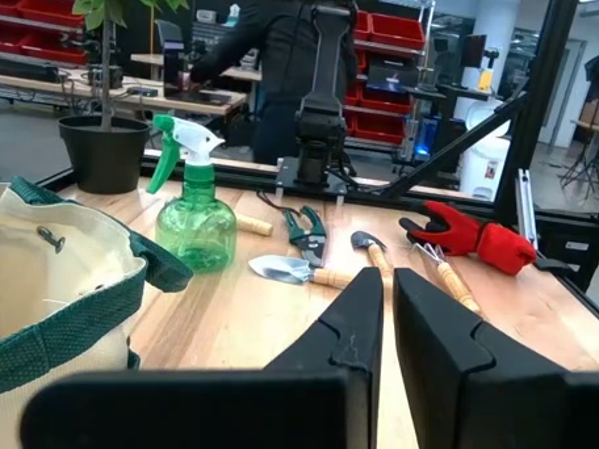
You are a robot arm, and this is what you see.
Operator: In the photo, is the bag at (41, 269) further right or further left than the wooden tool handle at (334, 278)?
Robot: Left.
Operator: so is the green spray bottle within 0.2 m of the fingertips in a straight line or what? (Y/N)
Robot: N.
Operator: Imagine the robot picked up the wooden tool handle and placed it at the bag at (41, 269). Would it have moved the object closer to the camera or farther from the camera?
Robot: Closer.
